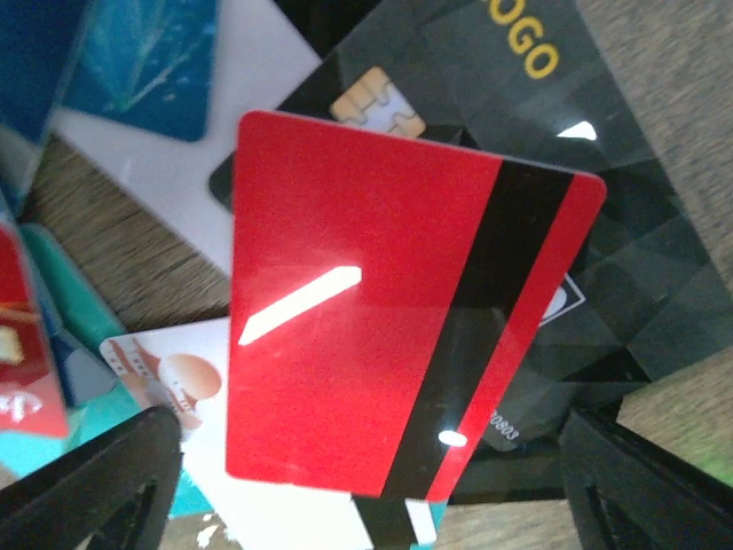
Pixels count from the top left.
Input: The gripper must shift which way to line up with the black VIP card @ x=507, y=77, left or right?
Output: right
Input: For the fingers to point straight at the red chip card @ x=401, y=264, how much horizontal and vertical travel is needed (cm)?
Output: right by 0.5 cm, then up by 4.2 cm
Input: How much up or down, in gripper terms, separates the jaws' aim from the black VIP card @ x=507, y=77 (cm)?
Output: up by 7.0 cm
